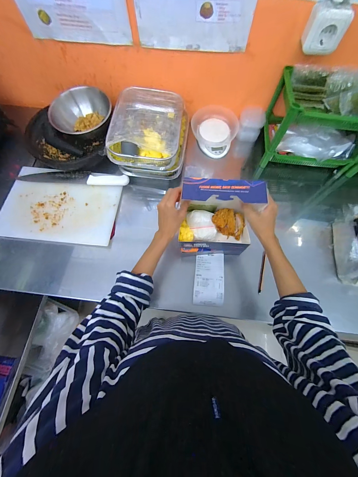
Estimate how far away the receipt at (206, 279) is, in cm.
54.4
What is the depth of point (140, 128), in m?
0.593
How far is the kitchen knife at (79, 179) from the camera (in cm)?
63.3
